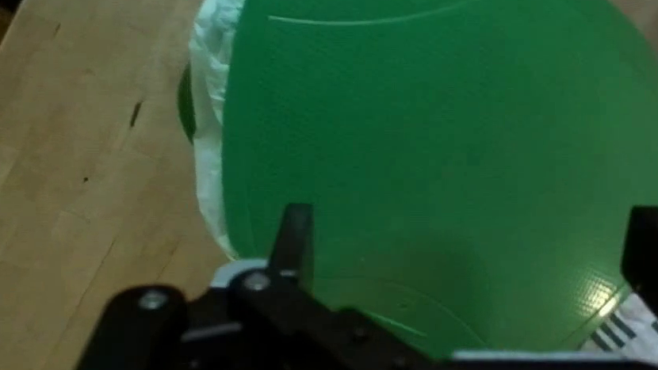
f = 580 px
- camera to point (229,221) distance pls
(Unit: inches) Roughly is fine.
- 10 inches
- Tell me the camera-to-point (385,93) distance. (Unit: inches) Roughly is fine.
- 11 inches
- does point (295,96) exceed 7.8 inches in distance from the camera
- yes
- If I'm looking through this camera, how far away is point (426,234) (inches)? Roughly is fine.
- 11 inches
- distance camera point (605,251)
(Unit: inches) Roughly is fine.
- 11 inches
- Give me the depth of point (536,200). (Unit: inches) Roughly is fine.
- 11 inches
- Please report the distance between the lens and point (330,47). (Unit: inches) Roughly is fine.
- 10 inches
